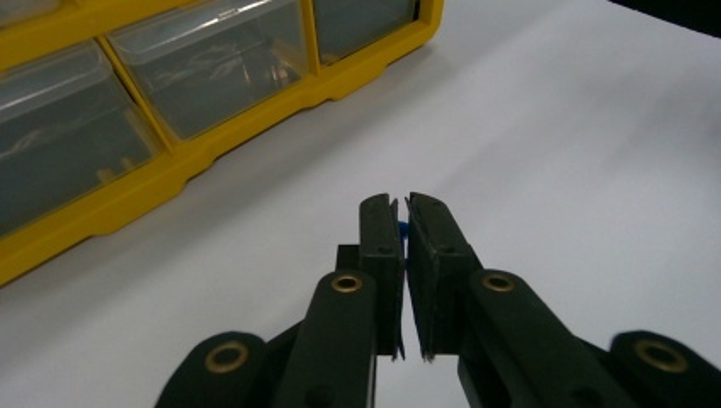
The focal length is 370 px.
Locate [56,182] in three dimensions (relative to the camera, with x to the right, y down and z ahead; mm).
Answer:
(-169, -11, 204)

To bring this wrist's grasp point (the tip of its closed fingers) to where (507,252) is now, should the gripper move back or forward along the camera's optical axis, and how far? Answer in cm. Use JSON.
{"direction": "forward", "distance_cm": 11.1}

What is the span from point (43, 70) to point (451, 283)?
0.646 ft

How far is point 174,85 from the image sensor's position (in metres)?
0.215

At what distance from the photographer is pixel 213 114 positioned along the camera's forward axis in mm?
244

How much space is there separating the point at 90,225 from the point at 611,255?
313 mm

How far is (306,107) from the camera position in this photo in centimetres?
29.9

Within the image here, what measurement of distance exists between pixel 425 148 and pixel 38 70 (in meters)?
0.222

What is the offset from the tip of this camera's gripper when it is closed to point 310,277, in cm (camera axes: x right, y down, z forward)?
(-3.9, 3.7, 10.2)

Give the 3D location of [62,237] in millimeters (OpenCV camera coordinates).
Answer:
(-171, 19, 209)

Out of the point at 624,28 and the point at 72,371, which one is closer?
the point at 72,371

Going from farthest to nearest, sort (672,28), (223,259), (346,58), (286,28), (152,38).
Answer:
(672,28) > (346,58) > (286,28) > (223,259) > (152,38)

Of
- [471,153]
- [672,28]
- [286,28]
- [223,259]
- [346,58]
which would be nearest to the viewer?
[223,259]

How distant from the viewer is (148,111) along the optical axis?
0.682 feet

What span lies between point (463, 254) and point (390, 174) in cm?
19.3

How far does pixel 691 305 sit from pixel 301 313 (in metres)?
0.216

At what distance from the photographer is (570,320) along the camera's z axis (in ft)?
0.654

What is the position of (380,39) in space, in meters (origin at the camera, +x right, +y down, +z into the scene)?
(0.017, -0.138, 0.311)

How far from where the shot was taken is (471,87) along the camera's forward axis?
31.4cm

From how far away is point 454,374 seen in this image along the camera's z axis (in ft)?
0.604

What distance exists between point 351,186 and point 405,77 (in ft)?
0.423

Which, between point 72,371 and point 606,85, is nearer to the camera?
point 72,371

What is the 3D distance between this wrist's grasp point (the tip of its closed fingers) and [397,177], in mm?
148

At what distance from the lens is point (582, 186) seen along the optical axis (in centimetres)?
25.2

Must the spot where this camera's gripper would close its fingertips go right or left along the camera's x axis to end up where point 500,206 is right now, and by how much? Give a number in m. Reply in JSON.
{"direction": "right", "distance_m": 0.082}

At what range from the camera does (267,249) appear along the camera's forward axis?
0.225 meters

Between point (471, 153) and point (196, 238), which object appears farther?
point (471, 153)
